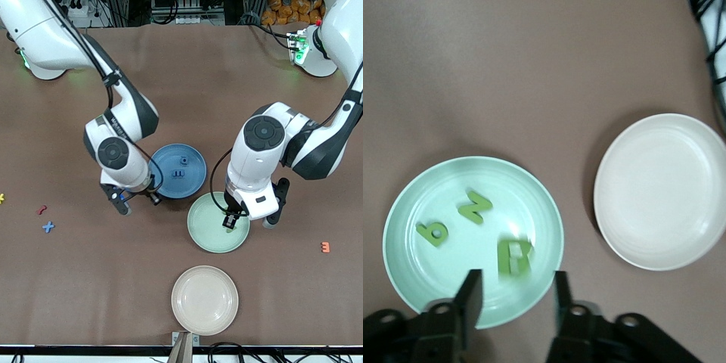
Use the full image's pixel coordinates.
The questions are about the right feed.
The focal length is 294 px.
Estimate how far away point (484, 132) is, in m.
0.335
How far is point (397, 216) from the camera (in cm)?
30.5
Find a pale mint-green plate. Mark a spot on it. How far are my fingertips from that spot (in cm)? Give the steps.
Where the fingertips would meet: pixel (517, 295), depth ~ 16.4 cm
Pale mint-green plate: pixel (405, 227), depth ~ 31.4 cm
Forward = object depth - fingertip depth = 31.4 - 16.4 = 15.0 cm
Right of the fingertips ~ -13.0 cm
Down from the fingertips ~ -1.6 cm
Distance = sqrt(forward**2 + right**2 + down**2) = sqrt(15.0**2 + (-13.0)**2 + (-1.6)**2) = 19.9 cm
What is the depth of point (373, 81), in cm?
30.7
